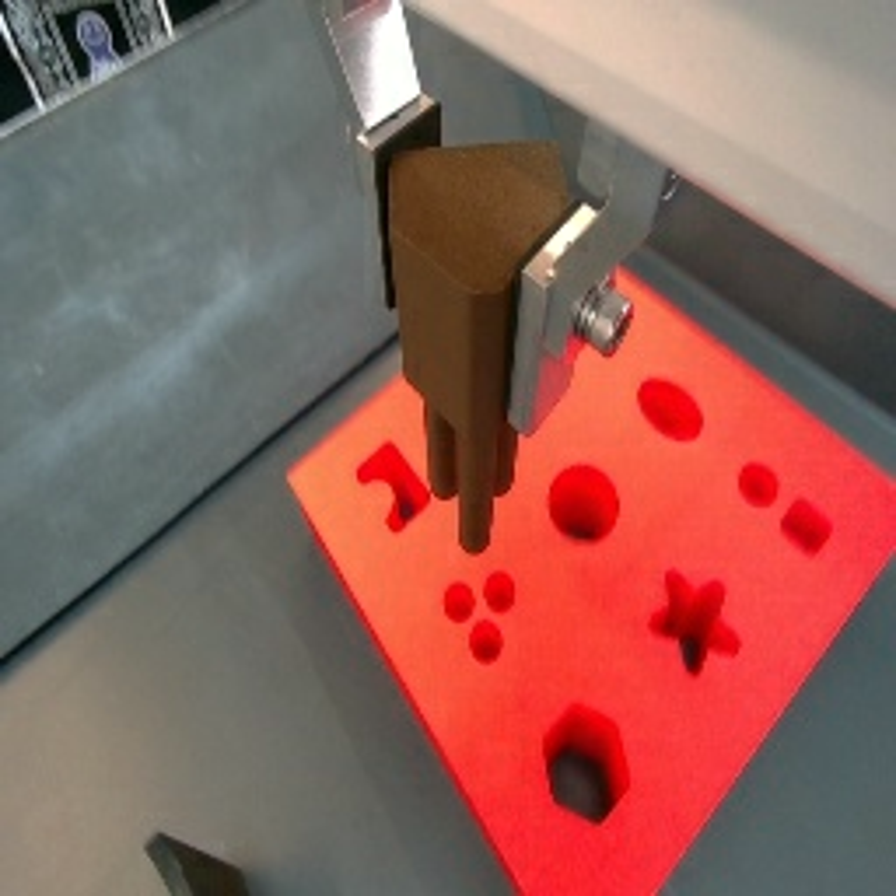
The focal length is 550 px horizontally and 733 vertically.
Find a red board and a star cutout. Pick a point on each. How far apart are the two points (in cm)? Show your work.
Red board: pixel (680, 547), depth ≈ 26.0 cm
Star cutout: pixel (691, 614), depth ≈ 25.9 cm
Difference across the image ≈ 2.4 cm
Depth difference = 26.0 - 25.9 = 0.1 cm
Distance = √(difference across the image² + depth difference²) = √(2.4² + 0.1²) = 2.4 cm
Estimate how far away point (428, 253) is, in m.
0.11
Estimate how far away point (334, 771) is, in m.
0.28
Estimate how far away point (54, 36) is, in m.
0.62
